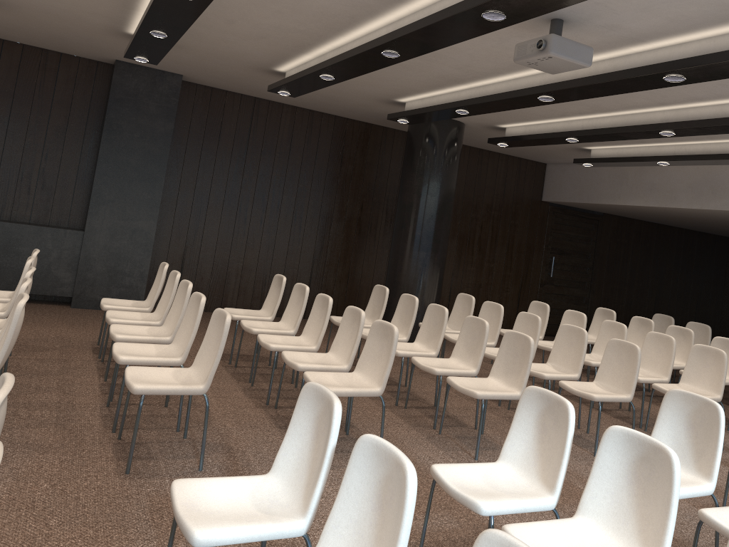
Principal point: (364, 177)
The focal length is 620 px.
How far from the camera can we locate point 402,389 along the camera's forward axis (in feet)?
20.5

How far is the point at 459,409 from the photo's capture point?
583 cm

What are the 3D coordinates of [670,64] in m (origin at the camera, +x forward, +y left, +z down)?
(4.26, -2.09, -0.77)

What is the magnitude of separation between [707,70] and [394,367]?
4.58 m

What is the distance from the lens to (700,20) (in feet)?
12.8

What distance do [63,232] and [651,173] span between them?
8283 millimetres

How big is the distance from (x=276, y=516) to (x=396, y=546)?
2.32ft

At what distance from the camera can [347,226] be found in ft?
32.1

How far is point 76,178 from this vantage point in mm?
8108

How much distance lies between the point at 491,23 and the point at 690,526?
3409 mm

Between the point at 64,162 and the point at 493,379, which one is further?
the point at 64,162

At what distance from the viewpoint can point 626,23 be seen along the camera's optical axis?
4.14m

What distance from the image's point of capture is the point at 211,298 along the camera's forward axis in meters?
8.85

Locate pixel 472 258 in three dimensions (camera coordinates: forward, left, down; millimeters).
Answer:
(10811, -1869, 1417)

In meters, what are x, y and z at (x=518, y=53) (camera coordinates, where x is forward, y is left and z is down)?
(4.30, -1.06, -0.85)

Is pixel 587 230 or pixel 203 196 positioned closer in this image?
pixel 203 196

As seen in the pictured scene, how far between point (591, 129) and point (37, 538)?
6.17m

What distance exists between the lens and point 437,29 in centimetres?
413

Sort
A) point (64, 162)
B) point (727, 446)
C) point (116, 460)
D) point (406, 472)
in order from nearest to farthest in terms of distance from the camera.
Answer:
point (406, 472) → point (116, 460) → point (727, 446) → point (64, 162)

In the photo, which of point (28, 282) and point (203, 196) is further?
point (203, 196)

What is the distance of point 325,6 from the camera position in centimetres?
472

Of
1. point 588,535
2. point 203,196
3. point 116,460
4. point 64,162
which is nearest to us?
point 588,535

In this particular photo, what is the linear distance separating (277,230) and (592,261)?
6411 mm
